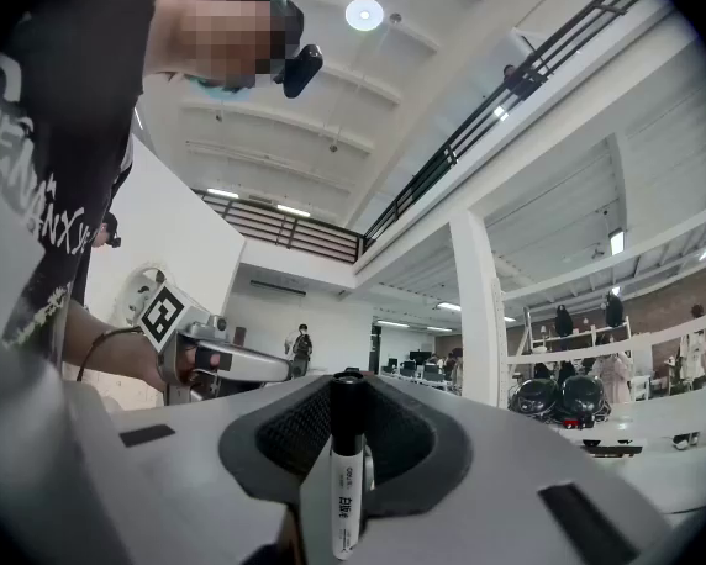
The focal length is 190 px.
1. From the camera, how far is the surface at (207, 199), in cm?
~312.3 centimeters
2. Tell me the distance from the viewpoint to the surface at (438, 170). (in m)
~2.251 meters
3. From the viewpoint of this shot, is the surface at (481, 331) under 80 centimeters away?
no
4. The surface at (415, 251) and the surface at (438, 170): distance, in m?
~1.247 meters
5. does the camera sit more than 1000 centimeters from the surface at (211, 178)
no
